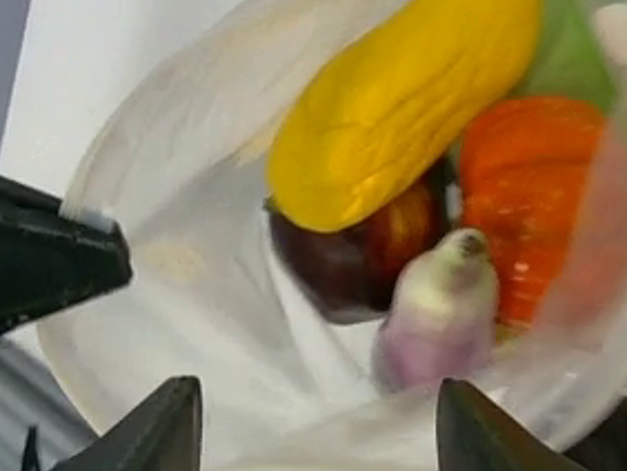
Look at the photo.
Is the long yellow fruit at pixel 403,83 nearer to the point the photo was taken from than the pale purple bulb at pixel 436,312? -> no
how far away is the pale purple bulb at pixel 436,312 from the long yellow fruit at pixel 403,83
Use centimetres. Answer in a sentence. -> A string stretched from the long yellow fruit at pixel 403,83 to the pale purple bulb at pixel 436,312 would measure 8.3 centimetres.
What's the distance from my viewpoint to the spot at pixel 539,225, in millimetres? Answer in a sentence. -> Along the camera's viewing axis, the spot at pixel 539,225 is 276 millimetres out.
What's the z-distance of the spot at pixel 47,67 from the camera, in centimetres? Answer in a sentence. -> The spot at pixel 47,67 sits 65.6 centimetres from the camera.
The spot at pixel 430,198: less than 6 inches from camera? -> no
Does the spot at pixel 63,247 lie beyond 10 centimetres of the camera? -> yes
